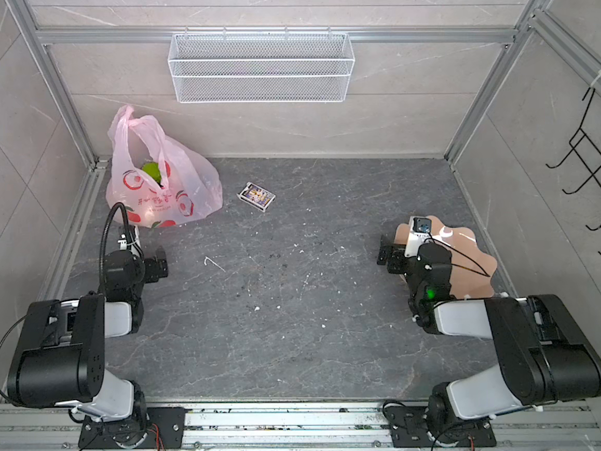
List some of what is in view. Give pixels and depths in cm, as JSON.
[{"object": "aluminium base rail", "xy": [176, 435], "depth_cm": 73.9}]
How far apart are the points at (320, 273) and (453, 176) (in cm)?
62.0
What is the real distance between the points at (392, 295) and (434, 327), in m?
0.246
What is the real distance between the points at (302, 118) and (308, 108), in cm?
4.7
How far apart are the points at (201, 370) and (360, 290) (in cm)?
42.2
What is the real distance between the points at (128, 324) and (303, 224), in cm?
55.4
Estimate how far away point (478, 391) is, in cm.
58.3
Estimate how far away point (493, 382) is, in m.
0.544
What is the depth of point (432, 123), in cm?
117.7
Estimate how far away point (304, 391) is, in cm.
79.6
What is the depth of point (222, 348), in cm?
85.3
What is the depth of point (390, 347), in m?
0.855
